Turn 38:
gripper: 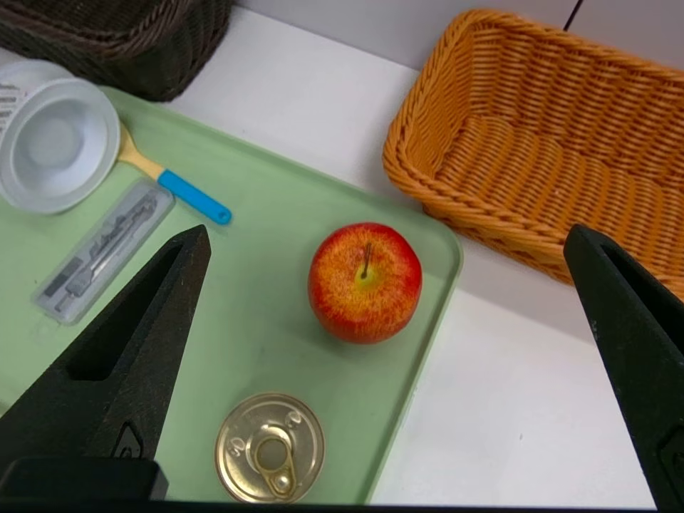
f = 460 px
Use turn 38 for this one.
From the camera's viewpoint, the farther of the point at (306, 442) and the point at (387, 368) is the point at (387, 368).
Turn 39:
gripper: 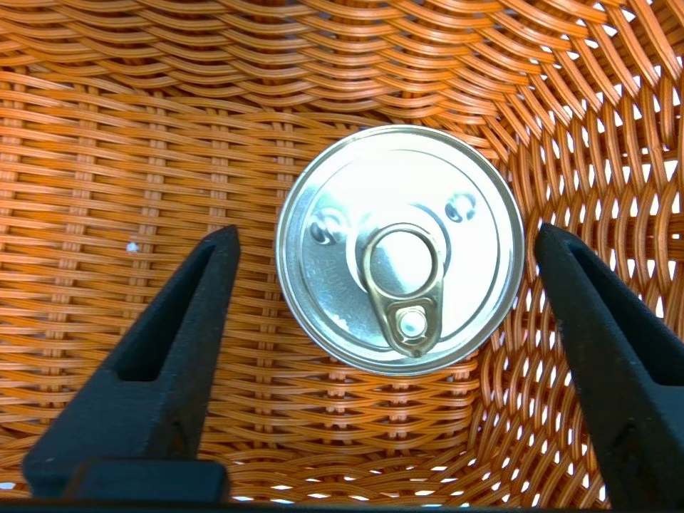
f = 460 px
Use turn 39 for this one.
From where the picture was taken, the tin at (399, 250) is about 122 millimetres away.
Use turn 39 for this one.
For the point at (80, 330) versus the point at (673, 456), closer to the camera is the point at (673, 456).
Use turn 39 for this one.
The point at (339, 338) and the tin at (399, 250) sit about 28 millimetres from each other.
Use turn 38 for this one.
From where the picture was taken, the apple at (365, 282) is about 292 millimetres away.
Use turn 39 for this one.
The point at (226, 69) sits 147 millimetres from the camera.
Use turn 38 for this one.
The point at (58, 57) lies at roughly 399 millimetres from the camera.
